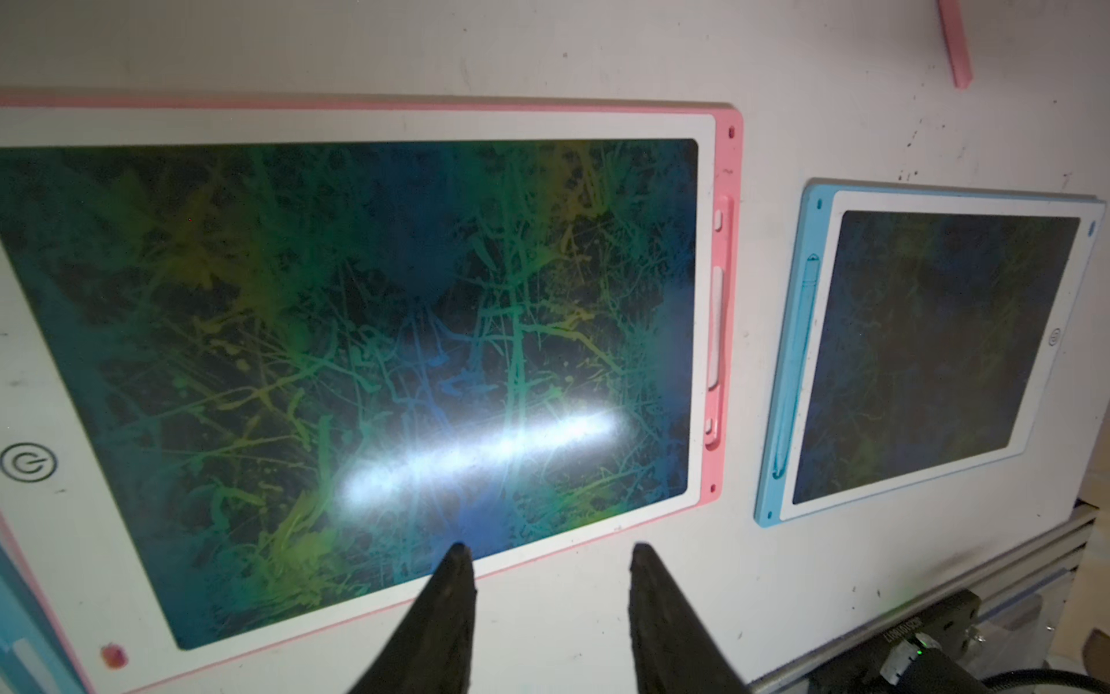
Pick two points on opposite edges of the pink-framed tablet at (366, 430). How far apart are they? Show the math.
Actual size ~ 19.4 cm
Edge pixels: (364, 615), (371, 102)
Apparent size = sqrt((371 - 364)**2 + (615 - 102)**2) = 513 px
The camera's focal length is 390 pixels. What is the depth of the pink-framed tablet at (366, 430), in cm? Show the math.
Distance from the camera = focal length * actual size / apparent size = 390 * 19.4 / 513 = 14.7 cm
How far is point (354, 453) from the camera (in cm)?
15.4
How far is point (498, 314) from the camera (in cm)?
16.0
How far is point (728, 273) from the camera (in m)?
0.193
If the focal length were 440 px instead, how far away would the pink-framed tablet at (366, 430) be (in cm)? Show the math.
Distance from the camera = focal length * actual size / apparent size = 440 * 19.4 / 513 = 16.6 cm
